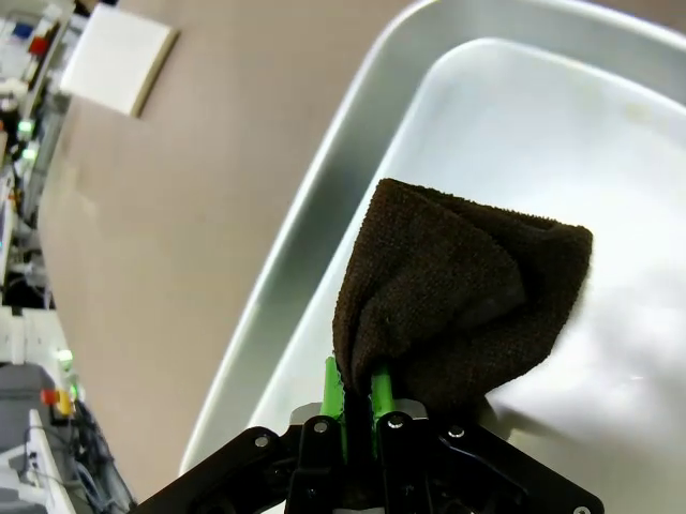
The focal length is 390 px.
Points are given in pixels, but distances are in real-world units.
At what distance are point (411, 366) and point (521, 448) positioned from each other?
5.9 centimetres

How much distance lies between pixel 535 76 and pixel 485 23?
0.109ft

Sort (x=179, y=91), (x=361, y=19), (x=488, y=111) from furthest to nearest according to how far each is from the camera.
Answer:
(x=179, y=91)
(x=361, y=19)
(x=488, y=111)

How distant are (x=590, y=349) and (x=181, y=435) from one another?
26.6 cm

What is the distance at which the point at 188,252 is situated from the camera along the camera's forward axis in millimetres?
268

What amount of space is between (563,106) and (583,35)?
1.27 inches

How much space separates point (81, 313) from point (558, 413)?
1.613 feet

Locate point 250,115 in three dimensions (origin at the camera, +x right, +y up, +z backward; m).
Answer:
(-0.062, 0.100, -0.245)

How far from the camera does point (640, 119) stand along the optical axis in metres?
0.113

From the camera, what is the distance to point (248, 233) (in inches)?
9.08

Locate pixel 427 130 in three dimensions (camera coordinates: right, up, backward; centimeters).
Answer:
(3.8, 6.0, -16.7)

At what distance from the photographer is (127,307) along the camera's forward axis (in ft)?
1.061

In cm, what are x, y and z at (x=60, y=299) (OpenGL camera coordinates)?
(-42.2, -5.2, -47.9)

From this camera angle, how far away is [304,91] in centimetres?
21.8

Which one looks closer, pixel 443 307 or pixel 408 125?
pixel 443 307

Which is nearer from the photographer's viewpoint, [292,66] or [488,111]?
[488,111]

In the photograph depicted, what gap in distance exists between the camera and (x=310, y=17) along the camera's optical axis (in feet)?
0.737

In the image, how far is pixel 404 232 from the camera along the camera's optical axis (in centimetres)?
12.3

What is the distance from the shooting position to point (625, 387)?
0.110m

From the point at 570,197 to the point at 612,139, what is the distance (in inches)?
1.19

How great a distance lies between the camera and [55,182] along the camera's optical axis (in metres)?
0.593

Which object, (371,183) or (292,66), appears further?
(292,66)

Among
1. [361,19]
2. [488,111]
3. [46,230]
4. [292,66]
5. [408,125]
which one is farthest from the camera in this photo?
[46,230]
